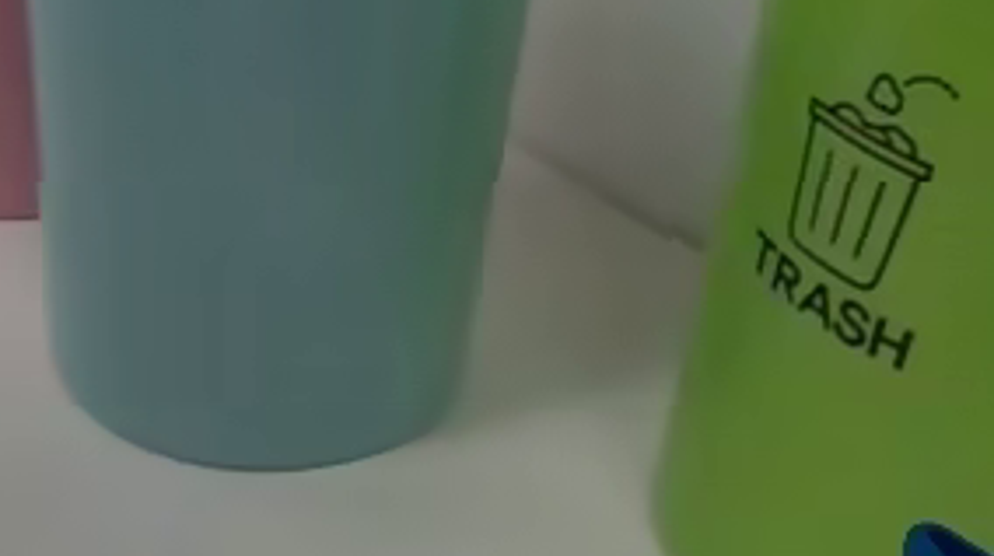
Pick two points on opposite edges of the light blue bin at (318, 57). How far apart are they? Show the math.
True span ≈ 14.0 cm
Opposite edges: (36, 57), (516, 57)
Span in pixels = 516 - 36 = 480 px
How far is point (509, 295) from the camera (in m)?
0.537
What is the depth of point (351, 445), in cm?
44.3
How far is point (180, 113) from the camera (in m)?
0.375
